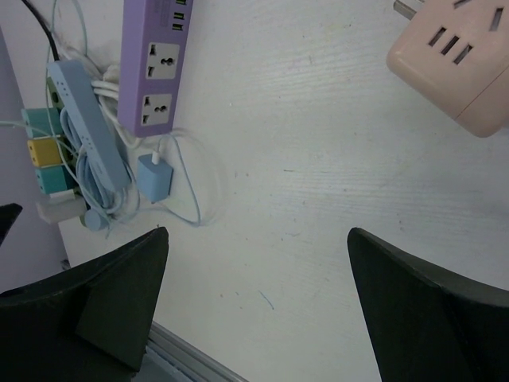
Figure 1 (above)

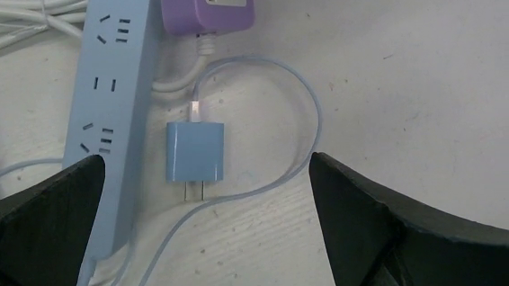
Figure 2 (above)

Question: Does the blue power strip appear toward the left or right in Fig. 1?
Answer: left

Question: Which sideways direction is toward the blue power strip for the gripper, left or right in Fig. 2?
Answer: left

